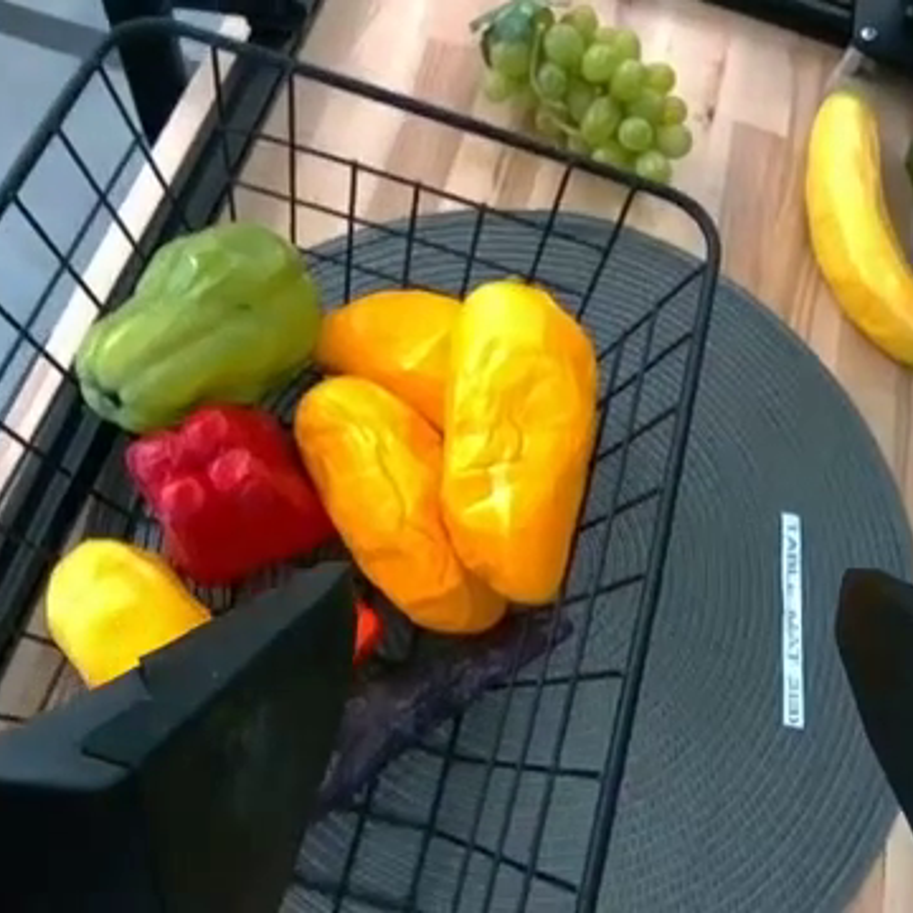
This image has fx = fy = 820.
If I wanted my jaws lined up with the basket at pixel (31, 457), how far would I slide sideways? 0.213 m left, approximately.
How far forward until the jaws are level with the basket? 0.209 m more.
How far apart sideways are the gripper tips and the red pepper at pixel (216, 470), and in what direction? About 0.121 m left, I think.
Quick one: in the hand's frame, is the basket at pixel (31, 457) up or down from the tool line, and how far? You'd move 0.053 m down.
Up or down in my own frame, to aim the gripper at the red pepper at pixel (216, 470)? The gripper should go down.
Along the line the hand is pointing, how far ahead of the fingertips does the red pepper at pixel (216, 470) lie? Something like 0.165 m.
